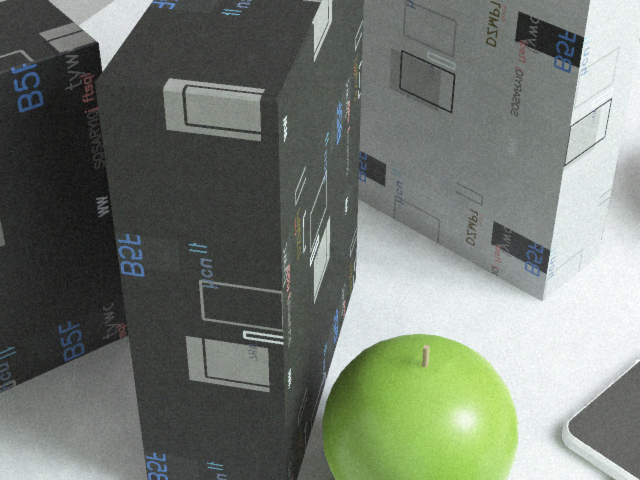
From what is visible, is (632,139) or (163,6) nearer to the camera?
(163,6)

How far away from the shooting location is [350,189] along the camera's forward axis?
570 millimetres

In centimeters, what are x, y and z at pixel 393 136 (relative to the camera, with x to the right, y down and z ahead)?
(4.0, -5.6, 64.4)

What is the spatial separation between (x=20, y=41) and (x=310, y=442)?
22.0cm

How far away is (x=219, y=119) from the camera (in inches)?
15.40

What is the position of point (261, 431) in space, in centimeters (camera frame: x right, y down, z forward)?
(-2.4, 7.8, 48.1)

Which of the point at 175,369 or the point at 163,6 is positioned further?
the point at 175,369

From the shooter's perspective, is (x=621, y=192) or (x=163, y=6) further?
(x=621, y=192)

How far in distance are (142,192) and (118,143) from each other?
0.021m

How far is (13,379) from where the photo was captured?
0.567 meters

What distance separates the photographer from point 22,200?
20.33 inches

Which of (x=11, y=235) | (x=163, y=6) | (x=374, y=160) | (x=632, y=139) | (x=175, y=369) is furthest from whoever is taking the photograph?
(x=632, y=139)

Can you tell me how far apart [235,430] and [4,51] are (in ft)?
0.604

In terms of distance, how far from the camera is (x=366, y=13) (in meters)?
0.615

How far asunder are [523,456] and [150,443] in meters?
0.169

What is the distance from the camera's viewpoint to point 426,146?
62.9 centimetres

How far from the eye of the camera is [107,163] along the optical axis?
413 millimetres

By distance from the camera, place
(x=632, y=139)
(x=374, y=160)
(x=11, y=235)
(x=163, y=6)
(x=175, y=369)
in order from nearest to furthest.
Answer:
(x=163, y=6) → (x=175, y=369) → (x=11, y=235) → (x=374, y=160) → (x=632, y=139)

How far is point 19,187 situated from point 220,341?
125mm

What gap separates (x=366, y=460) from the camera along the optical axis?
46.6 cm

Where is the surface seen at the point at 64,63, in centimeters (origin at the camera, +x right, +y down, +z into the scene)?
(-10.7, -7.4, 49.3)

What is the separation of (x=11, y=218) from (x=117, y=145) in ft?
0.430

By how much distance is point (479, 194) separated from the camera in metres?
0.617
